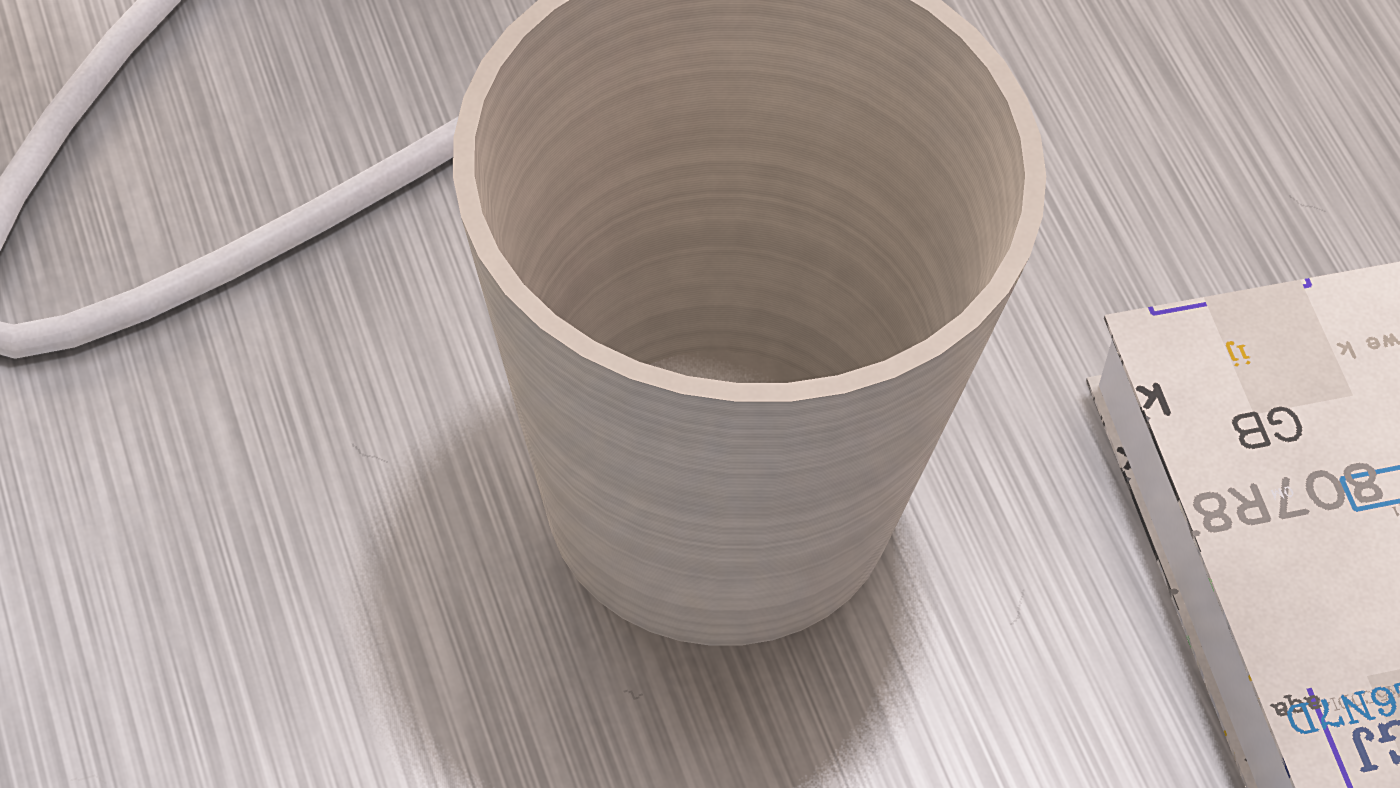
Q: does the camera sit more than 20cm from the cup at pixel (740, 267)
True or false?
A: true
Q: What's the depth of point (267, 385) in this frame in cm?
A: about 46.2cm
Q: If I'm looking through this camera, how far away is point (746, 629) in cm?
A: about 43.1cm
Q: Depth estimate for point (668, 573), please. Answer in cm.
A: about 41.3cm
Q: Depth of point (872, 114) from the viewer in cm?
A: about 41.6cm
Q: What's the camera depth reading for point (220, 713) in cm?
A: about 42.7cm
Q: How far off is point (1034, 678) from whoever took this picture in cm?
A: about 43.6cm
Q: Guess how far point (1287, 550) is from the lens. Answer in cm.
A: about 42.9cm
